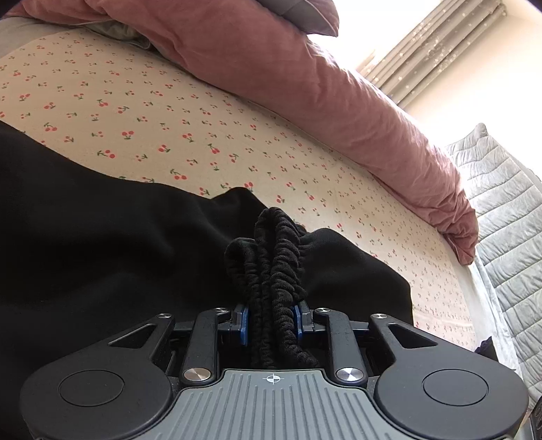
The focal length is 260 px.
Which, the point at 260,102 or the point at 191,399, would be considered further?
the point at 260,102

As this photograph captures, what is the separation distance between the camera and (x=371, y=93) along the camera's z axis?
1.569ft

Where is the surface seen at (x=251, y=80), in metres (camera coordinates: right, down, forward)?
(-0.034, -0.237, 0.394)

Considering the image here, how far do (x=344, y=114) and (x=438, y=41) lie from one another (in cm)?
206.1

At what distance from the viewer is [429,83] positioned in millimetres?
1814

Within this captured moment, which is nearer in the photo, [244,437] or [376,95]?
[244,437]

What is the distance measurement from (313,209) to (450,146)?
5.362 feet

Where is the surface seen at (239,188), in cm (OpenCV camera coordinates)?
(-2.9, -2.9, 23.9)

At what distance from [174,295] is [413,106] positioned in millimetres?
2519

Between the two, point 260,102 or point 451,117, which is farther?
point 451,117

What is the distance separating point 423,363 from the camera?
5.5cm

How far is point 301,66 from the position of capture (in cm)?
39.3

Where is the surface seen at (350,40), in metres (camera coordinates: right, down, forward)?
(0.644, -1.501, 1.694)

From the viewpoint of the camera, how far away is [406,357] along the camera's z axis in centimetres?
5.9

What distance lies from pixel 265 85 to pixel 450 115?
76.76 inches

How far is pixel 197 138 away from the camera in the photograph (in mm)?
289

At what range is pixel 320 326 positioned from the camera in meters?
0.090

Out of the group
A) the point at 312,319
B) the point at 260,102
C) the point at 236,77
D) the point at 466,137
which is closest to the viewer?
the point at 312,319

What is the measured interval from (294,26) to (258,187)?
15.06 inches

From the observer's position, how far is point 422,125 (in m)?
1.819

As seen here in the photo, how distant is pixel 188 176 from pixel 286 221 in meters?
0.144

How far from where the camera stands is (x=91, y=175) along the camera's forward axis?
0.513 ft

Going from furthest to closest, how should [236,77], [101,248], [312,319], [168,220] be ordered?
[236,77], [168,220], [101,248], [312,319]
